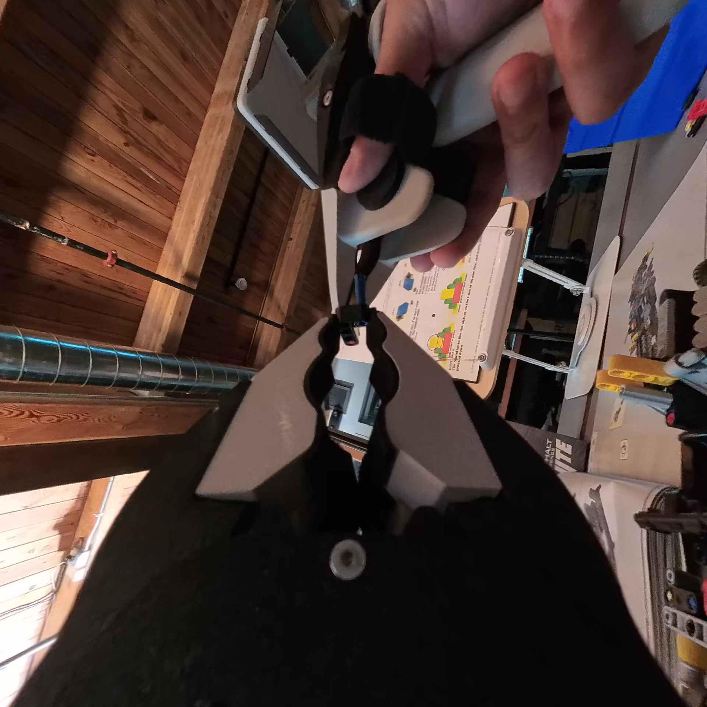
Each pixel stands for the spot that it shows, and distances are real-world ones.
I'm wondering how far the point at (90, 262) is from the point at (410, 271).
247 centimeters
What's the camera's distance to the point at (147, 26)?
211 centimeters
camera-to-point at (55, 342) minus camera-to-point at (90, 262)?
-62 centimeters
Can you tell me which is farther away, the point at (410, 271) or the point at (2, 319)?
the point at (2, 319)
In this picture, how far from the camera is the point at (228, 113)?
245 centimeters
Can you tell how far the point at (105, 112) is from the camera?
200 centimeters
